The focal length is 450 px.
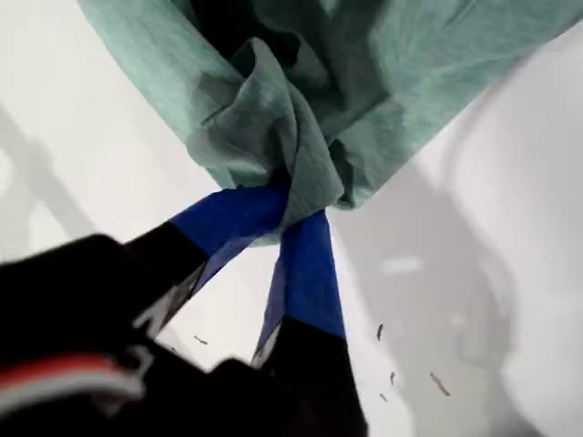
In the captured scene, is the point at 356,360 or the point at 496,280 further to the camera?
the point at 356,360

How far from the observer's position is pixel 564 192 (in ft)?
0.537

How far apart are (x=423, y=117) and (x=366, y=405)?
0.183 m

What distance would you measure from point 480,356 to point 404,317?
39 millimetres

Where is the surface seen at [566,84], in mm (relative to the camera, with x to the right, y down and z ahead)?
(90, -44, 147)

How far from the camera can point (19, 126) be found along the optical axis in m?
0.286

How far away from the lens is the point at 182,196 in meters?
0.253

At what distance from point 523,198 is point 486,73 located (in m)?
0.051

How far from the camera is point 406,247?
20.4 centimetres

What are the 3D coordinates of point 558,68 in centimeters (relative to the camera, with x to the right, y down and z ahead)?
(8.7, -4.9, 14.6)

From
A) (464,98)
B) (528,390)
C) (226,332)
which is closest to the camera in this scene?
(464,98)

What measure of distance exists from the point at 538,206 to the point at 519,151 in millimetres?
24

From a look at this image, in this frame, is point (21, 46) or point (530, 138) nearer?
point (530, 138)

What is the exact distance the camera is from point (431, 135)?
0.550ft

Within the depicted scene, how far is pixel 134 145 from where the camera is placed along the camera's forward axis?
250mm

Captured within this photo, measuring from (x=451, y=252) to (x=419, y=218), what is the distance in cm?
2.0

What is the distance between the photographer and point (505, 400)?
224 mm

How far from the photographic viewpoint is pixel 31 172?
30.4 centimetres

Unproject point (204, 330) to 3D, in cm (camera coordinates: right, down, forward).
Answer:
(-5.8, 7.7, 30.7)

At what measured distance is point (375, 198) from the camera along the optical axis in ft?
0.645

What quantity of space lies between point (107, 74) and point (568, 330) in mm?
248

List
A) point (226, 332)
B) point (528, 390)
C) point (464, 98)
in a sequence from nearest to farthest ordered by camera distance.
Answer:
point (464, 98)
point (528, 390)
point (226, 332)
